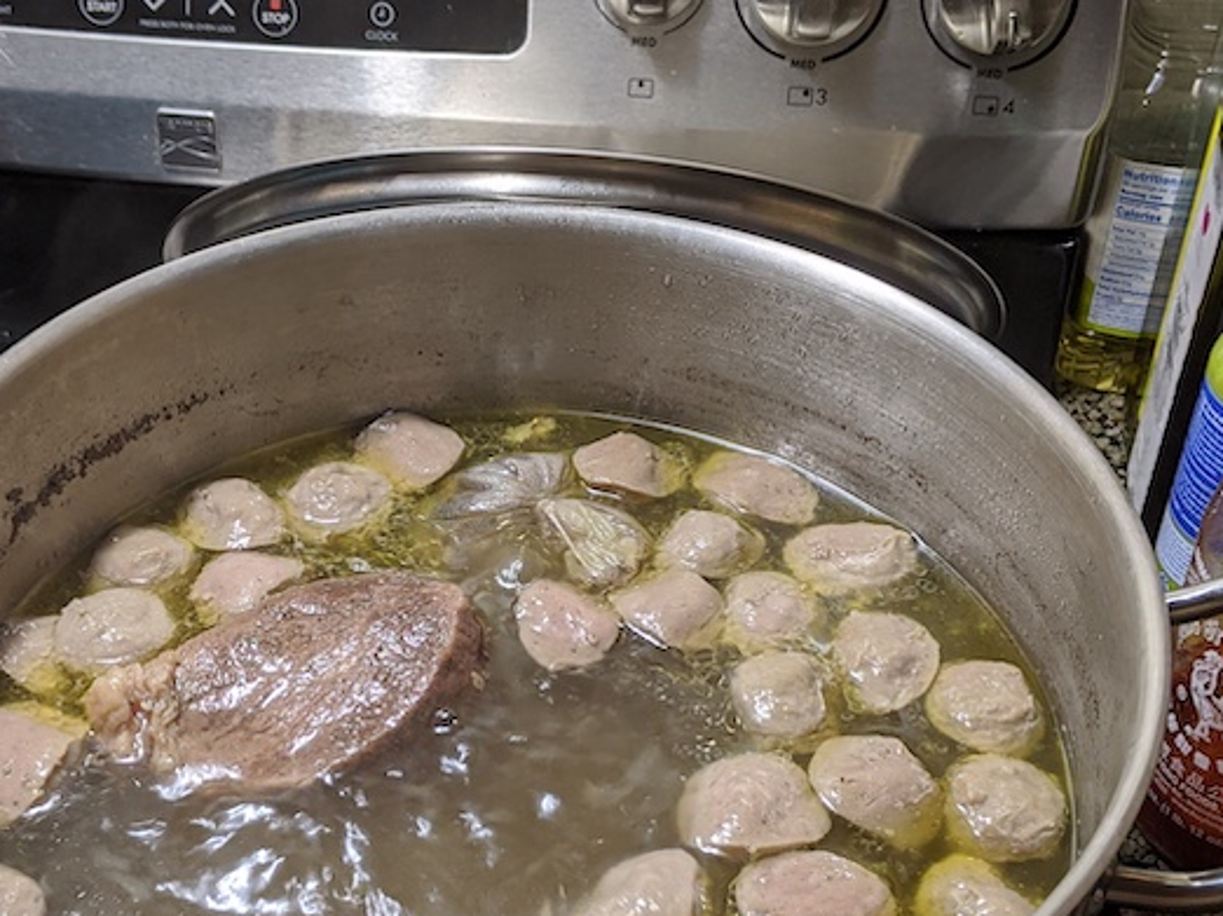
Operator: For this image, is the camera closer to the meatball located at (814,905) or not, when compared with the cooking oil bottle located at (1179,45)? Return a boolean.
Robot: true
Operator: Checking: how far is the pork meat piece located at (296,685) from my camera right now?
Robot: 81.3 cm
Operator: Depth reading at the spot at pixel (624,870)?
Robot: 76.7 cm
Operator: How far does the camera sit from the spot at pixel (228,336)?
Robot: 86.1 cm
Operator: Where along the depth axis is the spot at pixel (397,600), counting from the camera?
Robot: 84.4 cm
Operator: Give the 3D distance separating the cooking oil bottle located at (1179,45) and the pork meat piece located at (296,685).
Robot: 41.3 cm
Operator: If you measured straight from the meatball located at (814,905) to the spot at pixel (624,870) with a ruler, what would you get?
Robot: 5.6 cm
